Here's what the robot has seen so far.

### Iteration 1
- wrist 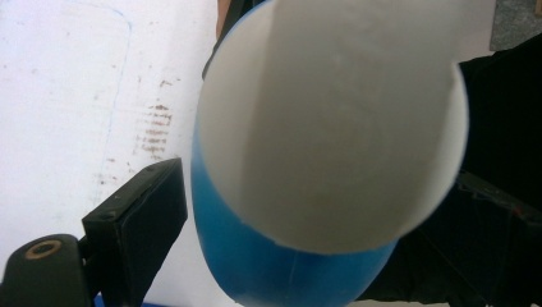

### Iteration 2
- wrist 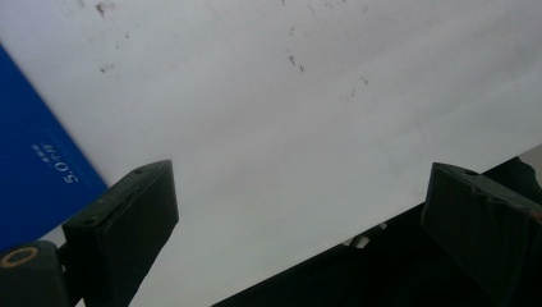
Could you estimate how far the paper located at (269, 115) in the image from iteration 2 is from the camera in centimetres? 22.3 centimeters
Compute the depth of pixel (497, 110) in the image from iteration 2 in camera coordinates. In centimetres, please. 23.2 centimeters
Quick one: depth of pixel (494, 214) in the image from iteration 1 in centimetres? 6.4 centimeters
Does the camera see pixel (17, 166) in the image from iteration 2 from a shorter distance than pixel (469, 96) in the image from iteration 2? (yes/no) Yes
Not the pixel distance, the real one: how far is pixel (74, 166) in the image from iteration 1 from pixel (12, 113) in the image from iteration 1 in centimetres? 11.0 centimeters
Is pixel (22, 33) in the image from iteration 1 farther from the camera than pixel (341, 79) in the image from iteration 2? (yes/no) Yes
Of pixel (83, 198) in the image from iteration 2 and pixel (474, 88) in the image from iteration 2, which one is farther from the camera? Pixel (474, 88) in the image from iteration 2
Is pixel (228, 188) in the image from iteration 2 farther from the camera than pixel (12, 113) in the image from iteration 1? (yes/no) No
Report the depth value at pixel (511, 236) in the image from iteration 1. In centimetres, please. 6.1 centimeters
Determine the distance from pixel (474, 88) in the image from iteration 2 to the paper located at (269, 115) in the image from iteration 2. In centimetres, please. 17.1 centimeters
